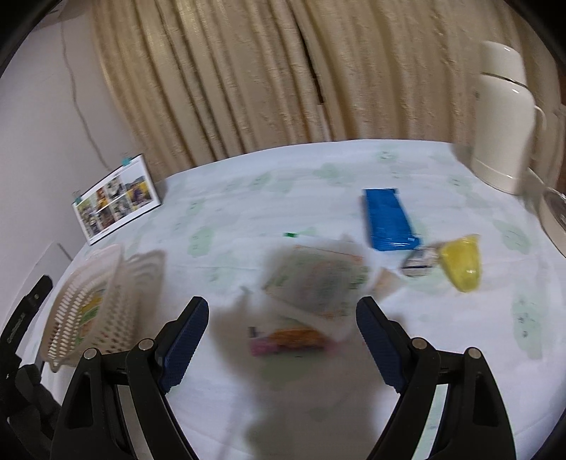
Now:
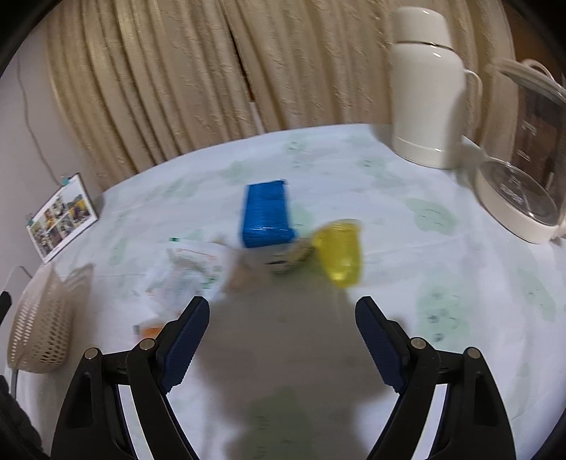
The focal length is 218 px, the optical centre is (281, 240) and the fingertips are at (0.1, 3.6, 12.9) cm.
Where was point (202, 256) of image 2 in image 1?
[339, 255]
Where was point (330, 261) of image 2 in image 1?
[457, 269]
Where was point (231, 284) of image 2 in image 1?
[376, 285]
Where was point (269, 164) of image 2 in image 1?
[368, 170]
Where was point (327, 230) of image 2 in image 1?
[456, 242]
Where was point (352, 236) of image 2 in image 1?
[474, 249]
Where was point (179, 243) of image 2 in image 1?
[300, 239]
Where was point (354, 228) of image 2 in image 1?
[475, 242]
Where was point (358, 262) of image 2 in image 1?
[478, 271]
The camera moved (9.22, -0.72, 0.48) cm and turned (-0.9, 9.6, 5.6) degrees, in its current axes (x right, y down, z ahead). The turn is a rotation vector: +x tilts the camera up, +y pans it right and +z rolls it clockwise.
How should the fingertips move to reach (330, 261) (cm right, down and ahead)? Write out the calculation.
In image 1: (457, 269)
Lens distortion: too large to triangulate
Estimated depth ≈ 15.6 cm
Right of the camera = (x - centre x) × depth / focal length = (330 - 281) × 15.6 / 218 = 3.5 cm
Down from the camera = (y - centre y) × depth / focal length = (261 - 240) × 15.6 / 218 = 1.5 cm
Offset = (right, down, depth) - fingertips = (3.5, 1.5, 15.6) - (0.1, 3.6, 12.9) = (3.4, -2.1, 2.7) cm
Is that point where the fingertips would close? no
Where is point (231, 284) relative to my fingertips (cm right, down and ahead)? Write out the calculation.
In image 1: (376, 285)
Lens distortion: too large to triangulate
Estimated depth ≈ 16.4 cm
Right of the camera ≈ -3.9 cm
Down from the camera ≈ 3.5 cm
Offset = (right, down, depth) - fingertips = (-3.9, 3.5, 16.4) - (0.1, 3.6, 12.9) = (-4.0, -0.1, 3.5) cm
Is that point where the fingertips would close? no
